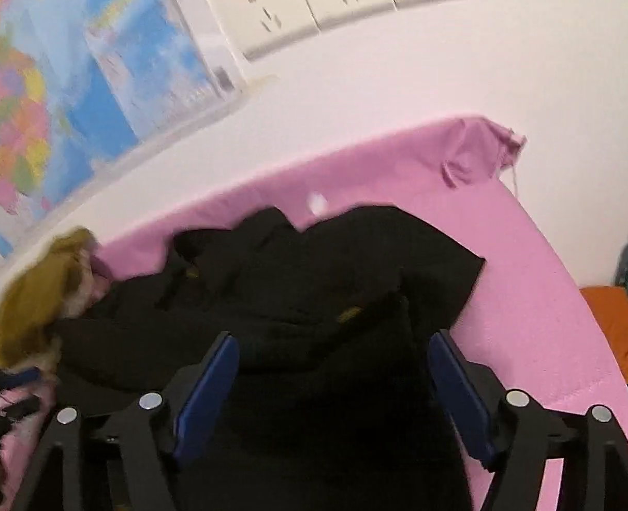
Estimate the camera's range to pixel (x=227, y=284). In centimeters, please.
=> 28.0
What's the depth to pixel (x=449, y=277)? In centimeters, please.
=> 19.7
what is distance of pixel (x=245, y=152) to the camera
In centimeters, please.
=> 37.2
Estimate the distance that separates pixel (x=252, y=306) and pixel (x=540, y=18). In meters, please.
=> 0.446
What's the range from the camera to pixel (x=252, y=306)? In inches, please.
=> 9.7
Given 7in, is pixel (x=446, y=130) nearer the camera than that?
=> No
